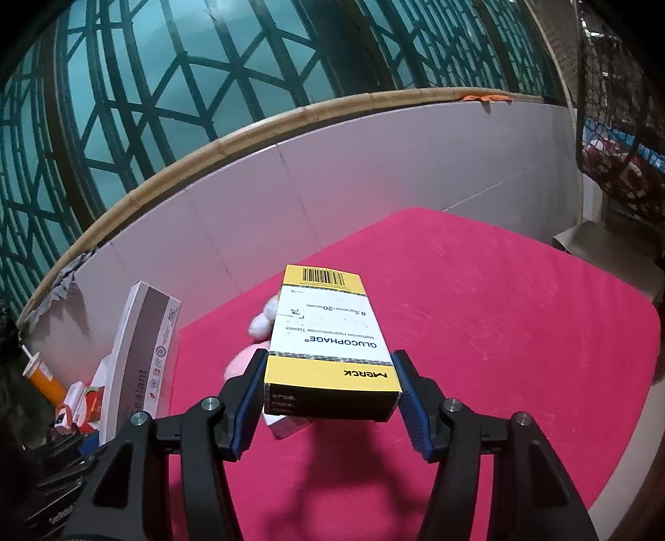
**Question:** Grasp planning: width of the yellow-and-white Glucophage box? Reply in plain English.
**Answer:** Roughly 55 millimeters.

